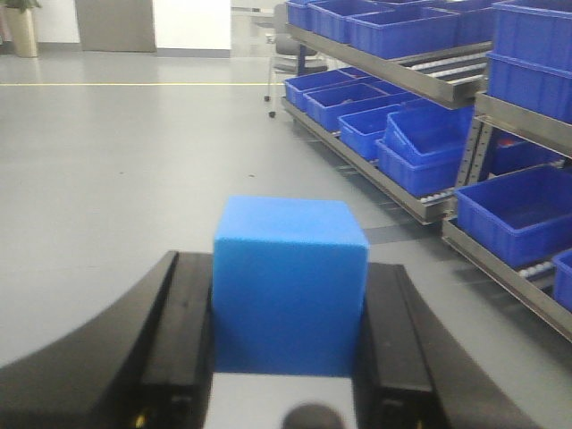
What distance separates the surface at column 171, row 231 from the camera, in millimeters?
2005 mm
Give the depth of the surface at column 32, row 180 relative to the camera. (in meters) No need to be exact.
2.35 m
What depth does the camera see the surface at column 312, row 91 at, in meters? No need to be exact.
2.87 m
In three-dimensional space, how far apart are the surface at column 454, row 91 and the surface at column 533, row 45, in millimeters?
374 mm
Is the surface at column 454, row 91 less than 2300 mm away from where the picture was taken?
yes
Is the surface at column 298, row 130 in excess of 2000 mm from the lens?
yes
